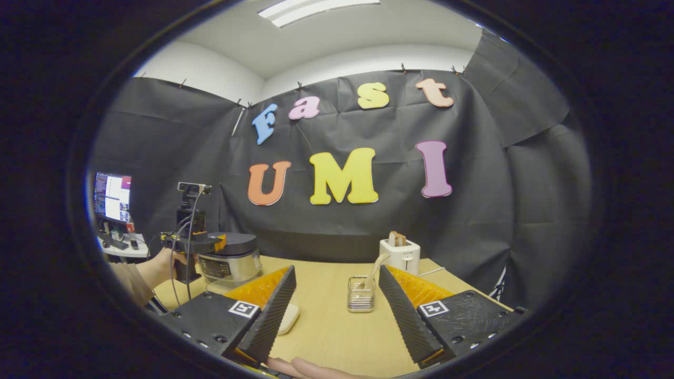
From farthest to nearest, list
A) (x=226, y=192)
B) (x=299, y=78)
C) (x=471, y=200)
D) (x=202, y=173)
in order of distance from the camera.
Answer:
(x=299, y=78), (x=226, y=192), (x=202, y=173), (x=471, y=200)

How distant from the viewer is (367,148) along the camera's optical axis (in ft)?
2.67

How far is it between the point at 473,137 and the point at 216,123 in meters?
1.64

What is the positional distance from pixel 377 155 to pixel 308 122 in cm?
48.9

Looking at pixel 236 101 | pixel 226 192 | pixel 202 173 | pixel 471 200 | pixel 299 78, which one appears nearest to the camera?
pixel 471 200

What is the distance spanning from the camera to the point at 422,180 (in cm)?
71.0

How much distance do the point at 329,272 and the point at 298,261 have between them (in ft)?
0.77

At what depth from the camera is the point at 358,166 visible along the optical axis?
0.82 m

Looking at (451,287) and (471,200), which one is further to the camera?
(471,200)

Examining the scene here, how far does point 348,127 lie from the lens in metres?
0.85

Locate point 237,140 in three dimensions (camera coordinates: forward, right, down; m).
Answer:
(1.083, -0.728, -0.557)

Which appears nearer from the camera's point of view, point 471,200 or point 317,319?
point 317,319

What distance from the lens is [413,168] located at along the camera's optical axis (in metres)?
0.72

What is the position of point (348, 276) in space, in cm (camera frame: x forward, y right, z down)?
(65.7, 6.1, 33.0)

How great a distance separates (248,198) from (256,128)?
60.2 cm

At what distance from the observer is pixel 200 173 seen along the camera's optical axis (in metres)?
0.88

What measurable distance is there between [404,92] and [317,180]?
2.616ft

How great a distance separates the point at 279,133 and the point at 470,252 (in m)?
1.35

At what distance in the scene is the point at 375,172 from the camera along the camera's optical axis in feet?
2.60

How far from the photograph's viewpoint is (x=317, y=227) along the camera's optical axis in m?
0.86

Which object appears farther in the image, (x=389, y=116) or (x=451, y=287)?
(x=389, y=116)

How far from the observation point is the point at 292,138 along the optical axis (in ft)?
3.19

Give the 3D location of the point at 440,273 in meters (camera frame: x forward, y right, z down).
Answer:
(0.555, 0.431, 0.317)
